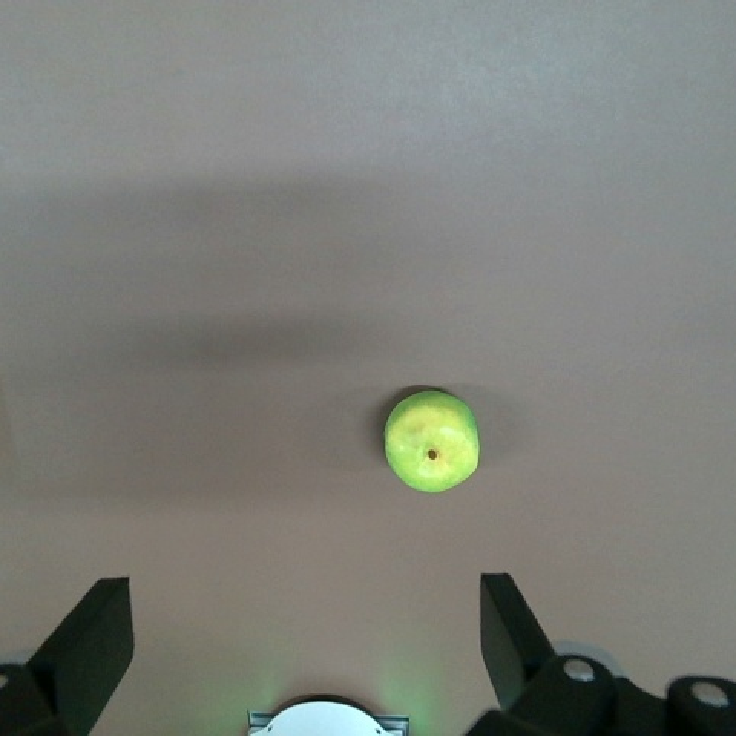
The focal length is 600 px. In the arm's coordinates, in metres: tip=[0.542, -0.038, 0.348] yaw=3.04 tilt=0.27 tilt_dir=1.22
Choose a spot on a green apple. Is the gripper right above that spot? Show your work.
Green apple: at (431, 430)
Going straight down, the gripper lands at: (356, 287)
Offset right in the picture ≈ 0.063 m
Offset up in the picture ≈ -0.104 m
Picture right, in the arm's axes = (cos(yaw), sin(yaw)) = (cos(3.04), sin(3.04)) = (-0.995, 0.101)
Picture up, in the arm's axes = (-sin(yaw), cos(yaw)) = (-0.101, -0.995)
Move = offset right × picture right + offset up × picture up = 0.063 × (-0.995, 0.101) + (-0.104) × (-0.101, -0.995) = (-0.052, 0.110) m
New position = tip + move = (0.542, -0.038) + (-0.052, 0.110) = (0.490, 0.072) m
Distance to move = √((-0.052)² + 0.110²) = 0.122 m
Lined up (within 0.02 m)? 0.122 ≥ 0.02, so no
